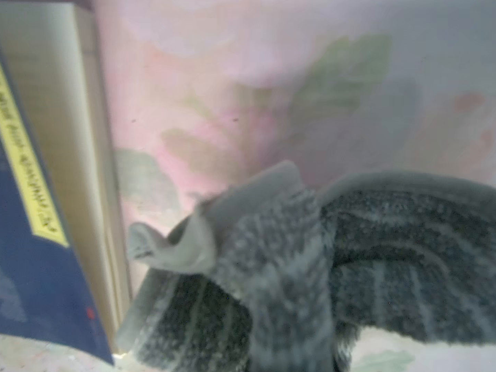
Is nudging the book to the right in the camera frame the way to close the gap between it and the gripper?
Answer:
yes
Sharing only one half of the picture, left or right, which half would mostly show the book?
Answer:
left
